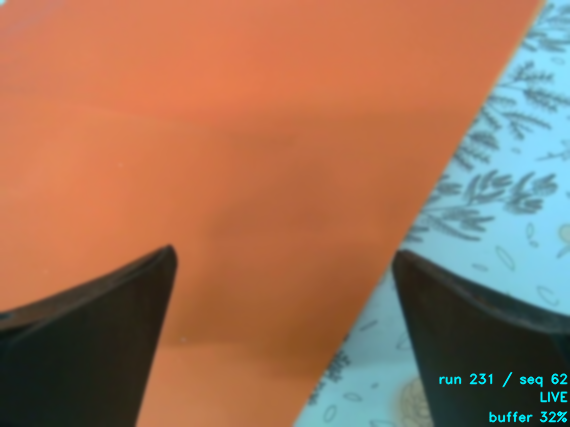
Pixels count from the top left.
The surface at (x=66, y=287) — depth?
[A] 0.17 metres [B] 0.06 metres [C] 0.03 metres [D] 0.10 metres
[A]

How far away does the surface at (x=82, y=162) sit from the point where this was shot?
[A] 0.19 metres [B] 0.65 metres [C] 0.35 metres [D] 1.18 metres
[A]

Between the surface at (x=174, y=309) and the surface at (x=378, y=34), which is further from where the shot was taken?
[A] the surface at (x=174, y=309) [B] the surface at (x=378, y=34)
[B]

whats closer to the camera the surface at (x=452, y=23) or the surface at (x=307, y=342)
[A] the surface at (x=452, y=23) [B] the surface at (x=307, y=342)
[B]

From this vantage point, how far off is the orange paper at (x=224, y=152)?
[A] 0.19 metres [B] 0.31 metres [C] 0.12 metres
[A]

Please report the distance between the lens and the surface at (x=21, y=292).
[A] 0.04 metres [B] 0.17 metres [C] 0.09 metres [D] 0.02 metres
[B]

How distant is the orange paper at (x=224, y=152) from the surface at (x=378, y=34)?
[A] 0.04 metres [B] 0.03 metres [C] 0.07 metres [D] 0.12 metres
[D]

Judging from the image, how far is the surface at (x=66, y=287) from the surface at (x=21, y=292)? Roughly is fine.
0.02 metres

